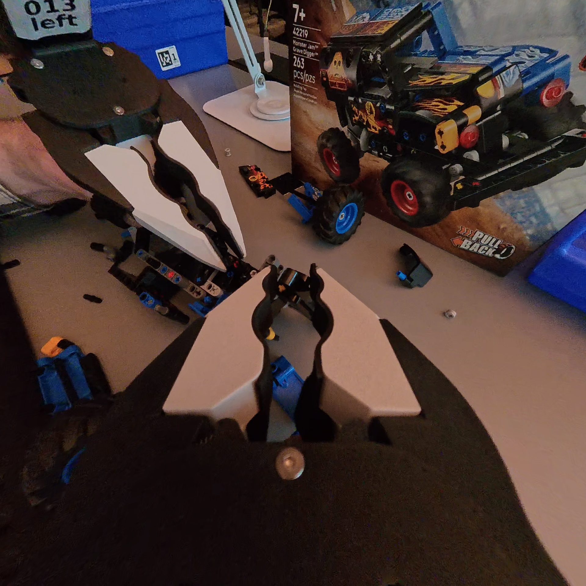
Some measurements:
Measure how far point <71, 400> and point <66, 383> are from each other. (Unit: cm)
2.0 cm
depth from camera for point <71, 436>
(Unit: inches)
4.7 in
